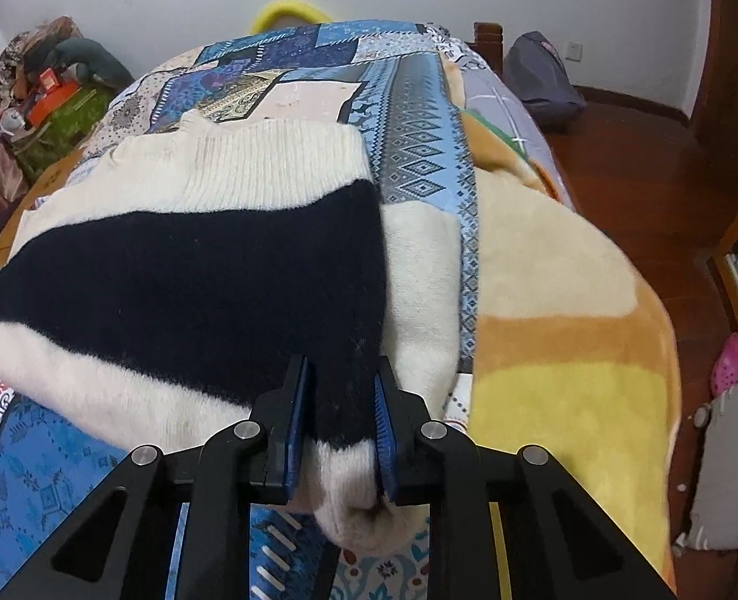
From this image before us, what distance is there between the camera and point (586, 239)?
161 mm

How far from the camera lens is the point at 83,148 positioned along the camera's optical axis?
2.043 ft

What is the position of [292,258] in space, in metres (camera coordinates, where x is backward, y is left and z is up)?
(-0.132, 0.031, 0.017)

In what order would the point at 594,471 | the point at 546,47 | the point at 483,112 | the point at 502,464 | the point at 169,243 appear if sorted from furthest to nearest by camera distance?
the point at 546,47, the point at 483,112, the point at 169,243, the point at 594,471, the point at 502,464

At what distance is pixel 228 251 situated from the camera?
13.7 centimetres

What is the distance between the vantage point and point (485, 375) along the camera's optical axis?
5.71 inches

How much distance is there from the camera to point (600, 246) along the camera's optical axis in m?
0.161

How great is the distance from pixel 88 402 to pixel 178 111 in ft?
1.794

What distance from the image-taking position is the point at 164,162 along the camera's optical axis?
0.201 metres

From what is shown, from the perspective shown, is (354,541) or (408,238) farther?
(408,238)

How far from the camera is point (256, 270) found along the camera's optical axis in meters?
0.131

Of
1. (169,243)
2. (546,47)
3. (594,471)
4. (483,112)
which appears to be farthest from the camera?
(546,47)

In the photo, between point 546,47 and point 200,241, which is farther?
point 546,47

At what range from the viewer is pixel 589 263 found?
15.6 cm

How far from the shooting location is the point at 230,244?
13.9 centimetres

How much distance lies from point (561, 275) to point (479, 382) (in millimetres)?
71

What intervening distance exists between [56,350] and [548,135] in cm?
145.9

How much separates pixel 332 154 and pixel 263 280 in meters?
0.095

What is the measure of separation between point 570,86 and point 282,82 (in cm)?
124.3

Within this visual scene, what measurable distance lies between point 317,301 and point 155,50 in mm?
1766

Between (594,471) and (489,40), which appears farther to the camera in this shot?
(489,40)

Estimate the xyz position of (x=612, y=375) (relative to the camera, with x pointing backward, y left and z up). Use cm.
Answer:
(-13.5, -12.5, -3.9)

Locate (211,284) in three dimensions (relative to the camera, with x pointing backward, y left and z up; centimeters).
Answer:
(-12.9, 6.6, 0.6)
